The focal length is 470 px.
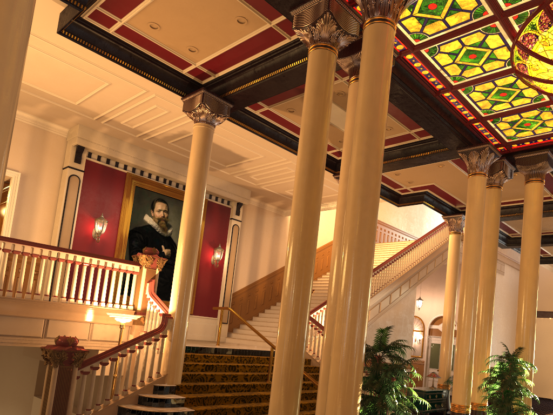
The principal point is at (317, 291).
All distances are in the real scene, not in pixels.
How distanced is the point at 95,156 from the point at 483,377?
1043 cm

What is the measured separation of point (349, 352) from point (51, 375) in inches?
170

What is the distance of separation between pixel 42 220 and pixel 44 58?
12.9 ft

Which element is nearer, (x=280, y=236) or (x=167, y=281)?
(x=167, y=281)

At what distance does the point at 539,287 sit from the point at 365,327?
22521 mm

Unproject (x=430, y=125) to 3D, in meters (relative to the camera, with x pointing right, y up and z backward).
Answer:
(2.06, 3.00, -8.47)

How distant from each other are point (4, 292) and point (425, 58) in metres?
9.72

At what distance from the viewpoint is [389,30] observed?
5.08 meters

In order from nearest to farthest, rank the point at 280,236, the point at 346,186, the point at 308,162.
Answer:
the point at 308,162 → the point at 346,186 → the point at 280,236

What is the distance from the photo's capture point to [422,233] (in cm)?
2431

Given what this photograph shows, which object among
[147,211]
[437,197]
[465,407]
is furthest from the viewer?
[437,197]

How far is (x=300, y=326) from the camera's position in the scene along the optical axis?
5299 mm

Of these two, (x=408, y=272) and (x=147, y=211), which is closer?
(x=147, y=211)

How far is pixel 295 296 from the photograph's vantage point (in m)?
5.31

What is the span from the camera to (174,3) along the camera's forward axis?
6.34 metres

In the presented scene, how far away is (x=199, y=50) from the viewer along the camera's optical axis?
24.2 ft

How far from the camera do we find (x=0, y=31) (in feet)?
7.83

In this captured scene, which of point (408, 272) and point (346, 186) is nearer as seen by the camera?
point (346, 186)

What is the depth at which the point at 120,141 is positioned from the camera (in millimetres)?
11624

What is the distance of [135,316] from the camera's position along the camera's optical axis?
25.1ft

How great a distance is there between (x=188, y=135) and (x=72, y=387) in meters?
6.62

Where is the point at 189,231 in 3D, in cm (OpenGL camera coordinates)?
(-210, 102, -792)

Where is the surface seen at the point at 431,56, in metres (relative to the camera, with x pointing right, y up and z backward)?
(1.70, 3.47, -6.95)
